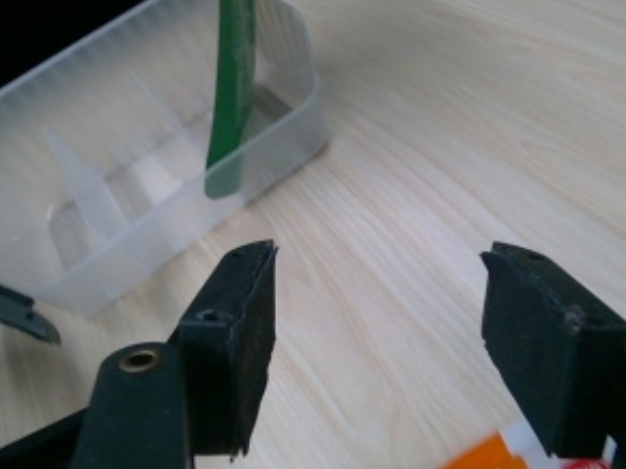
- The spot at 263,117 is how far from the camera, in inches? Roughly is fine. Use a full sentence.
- In camera coordinates, the spot at 263,117 has a depth of 15 in.
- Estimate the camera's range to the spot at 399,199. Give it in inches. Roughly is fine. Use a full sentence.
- The distance from the camera to the spot at 399,199 comes out to 12 in.
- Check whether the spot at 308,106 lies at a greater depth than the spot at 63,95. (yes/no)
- no
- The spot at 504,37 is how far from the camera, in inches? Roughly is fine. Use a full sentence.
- The spot at 504,37 has a depth from the camera of 14 in.
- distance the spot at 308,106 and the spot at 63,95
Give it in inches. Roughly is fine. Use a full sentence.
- From the spot at 308,106 to the spot at 63,95 it is 7 in.
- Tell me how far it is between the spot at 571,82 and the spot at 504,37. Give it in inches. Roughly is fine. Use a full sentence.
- The straight-line distance between the spot at 571,82 and the spot at 504,37 is 3 in.
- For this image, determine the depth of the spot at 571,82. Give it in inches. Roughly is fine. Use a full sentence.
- In this image, the depth of the spot at 571,82 is roughly 12 in.
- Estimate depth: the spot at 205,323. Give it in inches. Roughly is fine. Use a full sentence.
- From the viewpoint of this photo, the spot at 205,323 is 3 in away.
